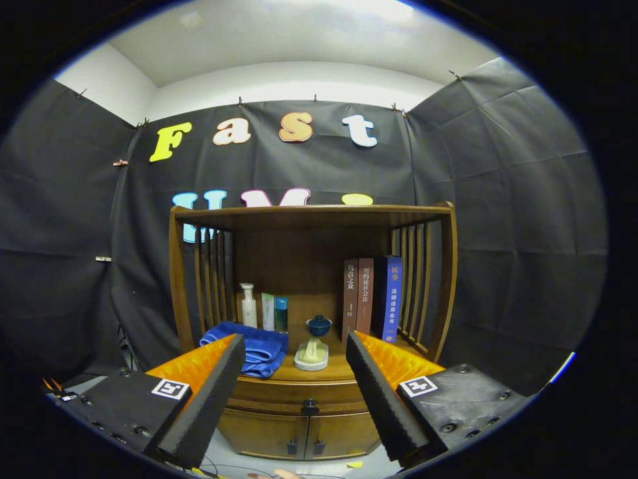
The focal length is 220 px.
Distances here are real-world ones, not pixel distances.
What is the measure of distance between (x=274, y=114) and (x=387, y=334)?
1.430 meters

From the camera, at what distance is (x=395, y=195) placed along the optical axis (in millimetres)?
1132

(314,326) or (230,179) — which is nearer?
(314,326)

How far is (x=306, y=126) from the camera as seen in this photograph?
1.145 meters

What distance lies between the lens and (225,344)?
11.1 cm

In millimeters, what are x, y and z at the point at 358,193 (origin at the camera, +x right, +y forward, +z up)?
(210, 1108, 273)

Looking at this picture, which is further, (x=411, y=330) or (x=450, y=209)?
(x=411, y=330)

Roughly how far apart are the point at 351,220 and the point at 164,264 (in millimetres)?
1024

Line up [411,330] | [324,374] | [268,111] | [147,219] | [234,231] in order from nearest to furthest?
[324,374], [411,330], [234,231], [147,219], [268,111]

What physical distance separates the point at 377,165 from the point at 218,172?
2.925 ft

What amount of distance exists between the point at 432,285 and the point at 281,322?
757mm

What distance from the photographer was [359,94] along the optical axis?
1.262 m

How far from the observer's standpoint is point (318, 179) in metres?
1.095

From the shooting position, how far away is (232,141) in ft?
3.575

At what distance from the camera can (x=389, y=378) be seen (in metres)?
0.076

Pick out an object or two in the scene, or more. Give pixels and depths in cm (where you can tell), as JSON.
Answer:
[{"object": "folded blue towel", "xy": [257, 346], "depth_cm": 40.2}, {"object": "pale dish", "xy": [312, 356], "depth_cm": 39.8}, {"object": "brown wooden cabinet", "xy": [304, 426]}]

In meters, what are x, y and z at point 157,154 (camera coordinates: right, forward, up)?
(-0.992, 0.993, 0.641)

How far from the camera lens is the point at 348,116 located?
1187mm
